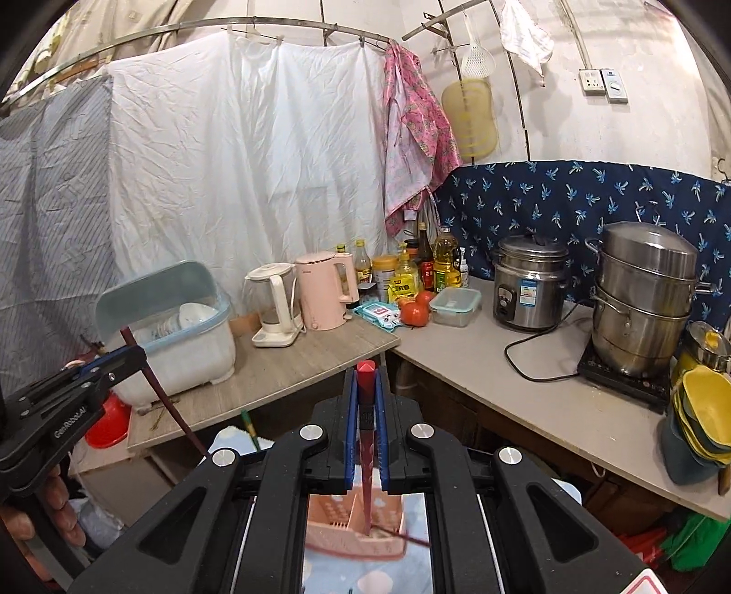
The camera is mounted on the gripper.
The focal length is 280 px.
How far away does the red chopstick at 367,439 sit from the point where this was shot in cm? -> 11.4 centimeters.
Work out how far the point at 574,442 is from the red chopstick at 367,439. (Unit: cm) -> 52.1 centimeters.
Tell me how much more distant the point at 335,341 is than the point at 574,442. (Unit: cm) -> 44.3 centimeters.
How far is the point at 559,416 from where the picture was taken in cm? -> 45.8 centimeters.
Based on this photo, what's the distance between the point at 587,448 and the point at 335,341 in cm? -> 71.1 centimeters.
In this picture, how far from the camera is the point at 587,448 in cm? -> 36.3 centimeters.
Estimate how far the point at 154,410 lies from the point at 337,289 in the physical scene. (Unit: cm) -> 66.3 centimeters.
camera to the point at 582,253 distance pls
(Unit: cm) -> 77.0 centimeters.
